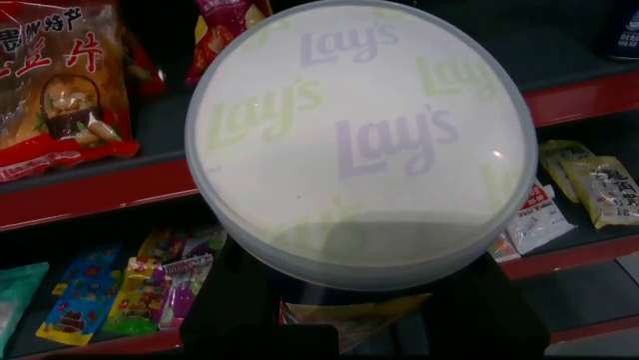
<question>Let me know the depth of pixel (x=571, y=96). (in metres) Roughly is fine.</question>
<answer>The camera is 0.35 metres from pixel (x=571, y=96).</answer>
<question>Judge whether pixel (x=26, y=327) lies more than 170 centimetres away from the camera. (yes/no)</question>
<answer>no</answer>
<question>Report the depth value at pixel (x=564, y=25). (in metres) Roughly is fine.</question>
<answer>0.45 metres or so.</answer>
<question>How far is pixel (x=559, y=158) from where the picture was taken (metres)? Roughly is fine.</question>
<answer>It's about 0.80 metres away.</answer>
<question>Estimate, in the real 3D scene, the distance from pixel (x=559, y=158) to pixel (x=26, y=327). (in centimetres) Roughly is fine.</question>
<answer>~132 centimetres</answer>
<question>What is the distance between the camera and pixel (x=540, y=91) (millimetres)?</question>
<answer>The depth is 354 millimetres.</answer>
